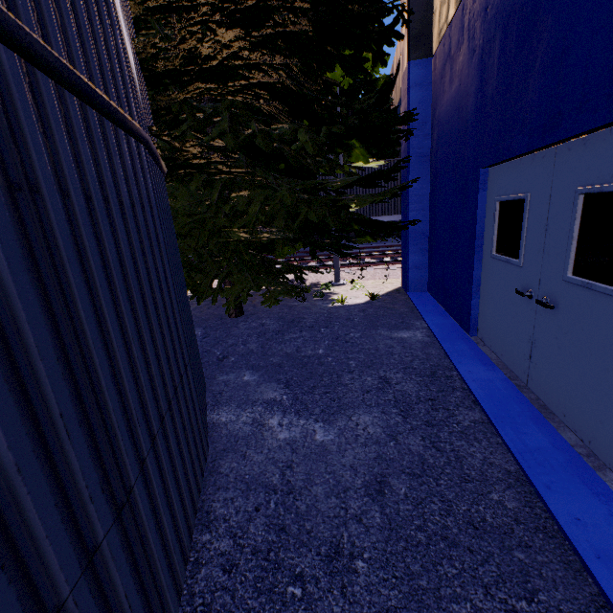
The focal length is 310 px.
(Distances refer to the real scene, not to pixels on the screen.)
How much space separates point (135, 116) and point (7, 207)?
1657 mm

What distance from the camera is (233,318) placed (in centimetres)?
719

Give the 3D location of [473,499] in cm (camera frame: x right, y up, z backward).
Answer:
(124, -143, -227)

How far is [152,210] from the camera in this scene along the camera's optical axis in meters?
2.28

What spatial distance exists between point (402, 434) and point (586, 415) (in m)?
1.51

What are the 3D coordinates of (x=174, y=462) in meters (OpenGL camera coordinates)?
(-0.87, -1.03, -2.03)

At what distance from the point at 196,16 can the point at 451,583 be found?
187 inches

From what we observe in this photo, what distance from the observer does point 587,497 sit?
2.16 m

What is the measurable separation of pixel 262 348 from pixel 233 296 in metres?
1.20

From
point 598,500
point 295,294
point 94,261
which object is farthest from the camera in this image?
point 295,294

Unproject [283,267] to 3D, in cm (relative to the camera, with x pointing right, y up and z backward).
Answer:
(-53, 88, -698)

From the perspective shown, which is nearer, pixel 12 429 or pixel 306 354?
pixel 12 429

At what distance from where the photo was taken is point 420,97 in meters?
6.61

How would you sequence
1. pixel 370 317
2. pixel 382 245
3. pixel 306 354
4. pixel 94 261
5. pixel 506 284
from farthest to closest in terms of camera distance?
pixel 382 245, pixel 370 317, pixel 306 354, pixel 506 284, pixel 94 261

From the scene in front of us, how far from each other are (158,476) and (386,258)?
39.3 ft

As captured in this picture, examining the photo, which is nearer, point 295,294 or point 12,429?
point 12,429

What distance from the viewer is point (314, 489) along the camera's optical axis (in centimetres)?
248

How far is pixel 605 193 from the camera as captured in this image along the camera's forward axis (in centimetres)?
231

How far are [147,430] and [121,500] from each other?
1.30 feet

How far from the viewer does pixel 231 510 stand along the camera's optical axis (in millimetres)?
2367

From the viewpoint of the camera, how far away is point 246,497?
8.08ft

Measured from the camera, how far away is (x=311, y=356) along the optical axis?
484cm

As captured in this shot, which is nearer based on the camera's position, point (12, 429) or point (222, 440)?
point (12, 429)
